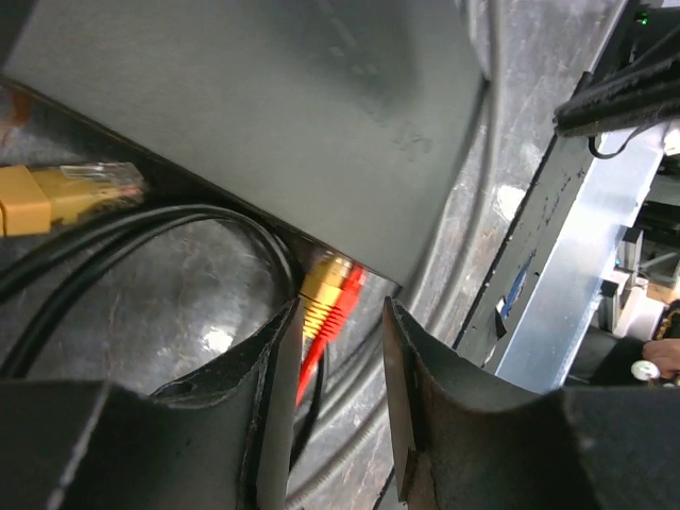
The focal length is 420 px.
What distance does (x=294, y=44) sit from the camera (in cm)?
10.5

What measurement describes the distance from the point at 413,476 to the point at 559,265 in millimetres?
457

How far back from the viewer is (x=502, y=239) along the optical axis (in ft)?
1.091

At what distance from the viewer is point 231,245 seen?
144mm

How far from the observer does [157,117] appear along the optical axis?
8.7 cm

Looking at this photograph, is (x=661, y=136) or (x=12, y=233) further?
(x=661, y=136)

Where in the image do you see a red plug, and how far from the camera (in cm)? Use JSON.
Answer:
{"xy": [345, 289], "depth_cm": 16.7}

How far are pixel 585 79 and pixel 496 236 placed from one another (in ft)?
0.568

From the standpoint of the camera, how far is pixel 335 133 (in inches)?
4.91

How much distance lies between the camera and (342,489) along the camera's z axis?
261mm

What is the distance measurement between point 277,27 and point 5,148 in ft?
0.222

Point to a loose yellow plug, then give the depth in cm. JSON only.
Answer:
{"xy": [64, 191], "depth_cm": 9.2}

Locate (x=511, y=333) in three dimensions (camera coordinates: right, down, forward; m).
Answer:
(0.166, 0.076, 0.415)

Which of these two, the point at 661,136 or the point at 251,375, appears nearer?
the point at 251,375

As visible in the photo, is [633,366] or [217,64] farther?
[633,366]

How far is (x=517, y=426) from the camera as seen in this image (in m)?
0.040

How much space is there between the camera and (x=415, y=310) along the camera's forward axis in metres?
0.259

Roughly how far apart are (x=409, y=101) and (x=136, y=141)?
95 mm

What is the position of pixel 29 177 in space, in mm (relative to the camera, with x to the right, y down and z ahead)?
(-69, -17, 90)
